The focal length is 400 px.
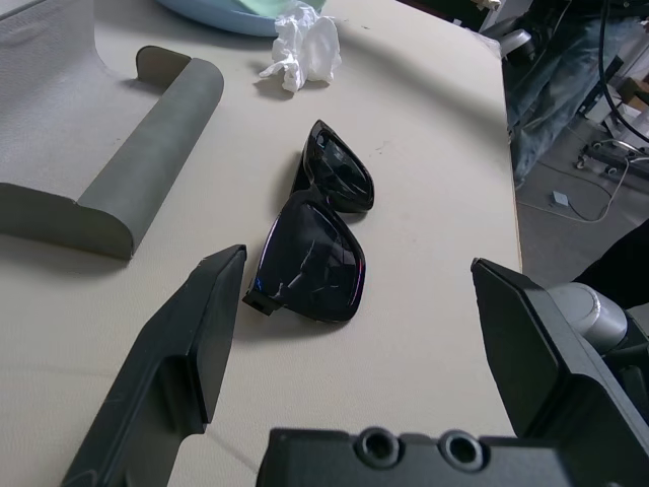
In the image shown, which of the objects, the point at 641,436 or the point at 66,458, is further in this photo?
the point at 66,458

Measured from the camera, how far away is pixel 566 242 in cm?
189.0

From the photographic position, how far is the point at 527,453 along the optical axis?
0.058 m

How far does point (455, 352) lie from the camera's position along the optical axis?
192 millimetres

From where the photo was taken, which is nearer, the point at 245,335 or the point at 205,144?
the point at 245,335

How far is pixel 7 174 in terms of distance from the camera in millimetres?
183

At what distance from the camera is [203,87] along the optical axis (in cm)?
24.2

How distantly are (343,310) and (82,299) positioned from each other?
4.21 inches

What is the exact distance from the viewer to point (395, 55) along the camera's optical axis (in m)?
0.466

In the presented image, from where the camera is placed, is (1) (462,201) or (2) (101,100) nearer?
(2) (101,100)

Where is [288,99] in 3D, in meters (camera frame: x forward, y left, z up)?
(0.317, 0.028, 0.117)

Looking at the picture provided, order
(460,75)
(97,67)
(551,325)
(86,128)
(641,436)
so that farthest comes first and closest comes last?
1. (460,75)
2. (97,67)
3. (86,128)
4. (551,325)
5. (641,436)

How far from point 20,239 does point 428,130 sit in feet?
1.008

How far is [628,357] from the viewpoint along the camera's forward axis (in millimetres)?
318

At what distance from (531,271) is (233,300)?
1788 millimetres

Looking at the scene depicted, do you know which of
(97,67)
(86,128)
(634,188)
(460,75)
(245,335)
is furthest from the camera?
(634,188)

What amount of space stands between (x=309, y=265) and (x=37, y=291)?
0.108 meters

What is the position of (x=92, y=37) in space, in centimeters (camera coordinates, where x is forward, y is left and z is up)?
(24.7, 14.5, 13.2)

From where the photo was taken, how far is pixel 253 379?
0.153m

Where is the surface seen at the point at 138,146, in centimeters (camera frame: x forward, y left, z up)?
(18.4, 8.6, 4.7)

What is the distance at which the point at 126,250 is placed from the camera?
16.7 cm

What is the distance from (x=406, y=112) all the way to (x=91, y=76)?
252 millimetres

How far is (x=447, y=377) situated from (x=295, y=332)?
0.073m
